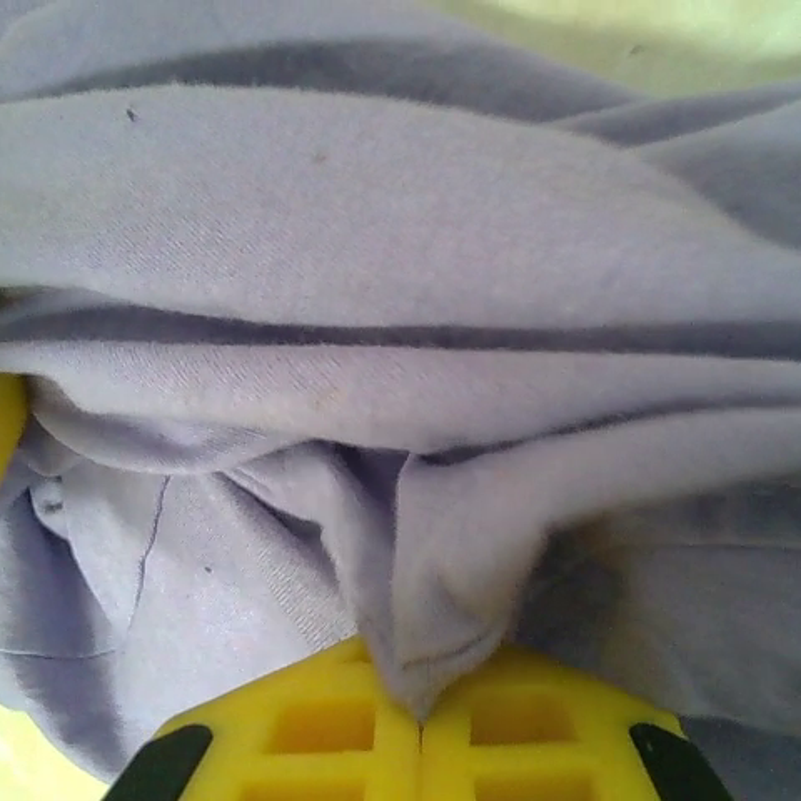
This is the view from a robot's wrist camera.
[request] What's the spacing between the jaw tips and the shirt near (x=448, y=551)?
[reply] about 1.0 in
